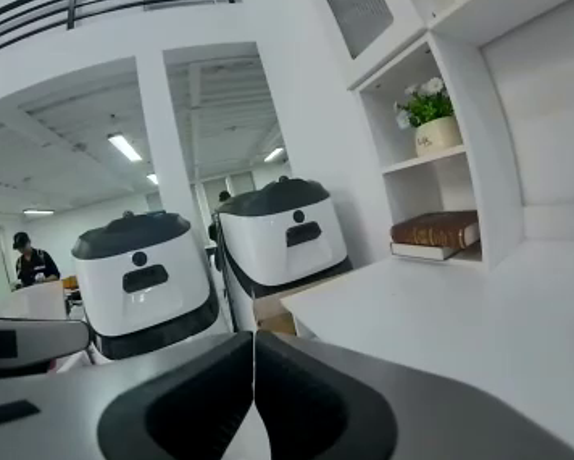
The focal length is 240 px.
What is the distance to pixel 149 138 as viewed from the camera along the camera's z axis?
148.4cm

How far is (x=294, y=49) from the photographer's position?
1269mm

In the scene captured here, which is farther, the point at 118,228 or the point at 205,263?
the point at 205,263

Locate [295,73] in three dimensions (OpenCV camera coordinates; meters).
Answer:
(0.073, -0.961, 1.348)

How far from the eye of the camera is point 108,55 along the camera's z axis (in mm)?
1309

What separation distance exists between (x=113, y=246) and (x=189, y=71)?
6.674 ft

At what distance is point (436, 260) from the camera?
551 millimetres

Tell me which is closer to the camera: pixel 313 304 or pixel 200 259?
pixel 313 304

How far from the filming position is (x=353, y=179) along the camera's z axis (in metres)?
1.182

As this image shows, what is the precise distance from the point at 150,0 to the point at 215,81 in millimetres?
1150

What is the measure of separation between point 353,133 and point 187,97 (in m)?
2.427

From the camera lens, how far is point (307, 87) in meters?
1.295

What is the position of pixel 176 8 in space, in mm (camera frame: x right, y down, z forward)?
(-869, -1842, 1457)

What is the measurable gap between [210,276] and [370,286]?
73.3 centimetres

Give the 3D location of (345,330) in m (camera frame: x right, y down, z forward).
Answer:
(0.101, 0.168, 0.397)

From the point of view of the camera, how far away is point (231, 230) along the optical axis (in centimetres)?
104.5

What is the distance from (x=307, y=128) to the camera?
4.747 feet

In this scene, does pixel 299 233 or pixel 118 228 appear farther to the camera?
pixel 299 233

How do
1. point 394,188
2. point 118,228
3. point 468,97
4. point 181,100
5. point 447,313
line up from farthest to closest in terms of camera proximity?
point 181,100 > point 118,228 > point 394,188 > point 468,97 > point 447,313

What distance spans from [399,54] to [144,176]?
4611mm

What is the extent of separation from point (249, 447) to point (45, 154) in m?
4.153

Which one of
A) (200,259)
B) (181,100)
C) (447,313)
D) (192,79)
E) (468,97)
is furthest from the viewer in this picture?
(181,100)

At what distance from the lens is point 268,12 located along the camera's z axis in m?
1.357
